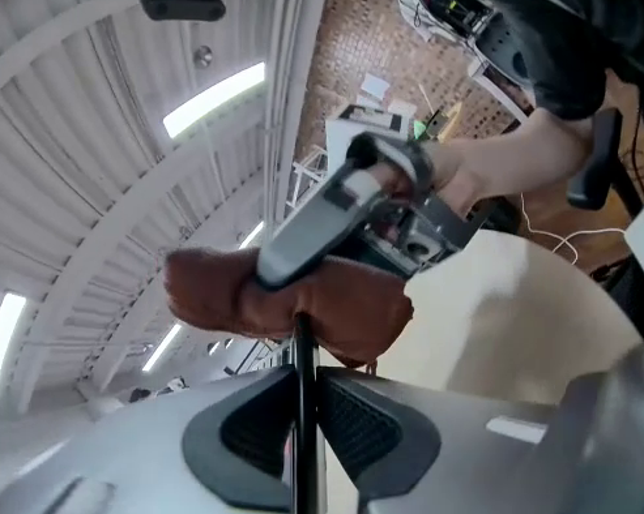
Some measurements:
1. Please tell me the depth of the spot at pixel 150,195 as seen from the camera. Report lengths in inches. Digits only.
65.1
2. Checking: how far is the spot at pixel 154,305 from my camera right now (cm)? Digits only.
253.7
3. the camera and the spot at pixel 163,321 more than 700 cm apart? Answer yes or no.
No.
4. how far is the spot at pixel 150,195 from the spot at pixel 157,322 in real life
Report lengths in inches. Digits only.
124.9
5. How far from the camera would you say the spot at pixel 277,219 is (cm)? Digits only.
509.8
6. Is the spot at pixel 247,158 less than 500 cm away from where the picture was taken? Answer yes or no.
Yes.
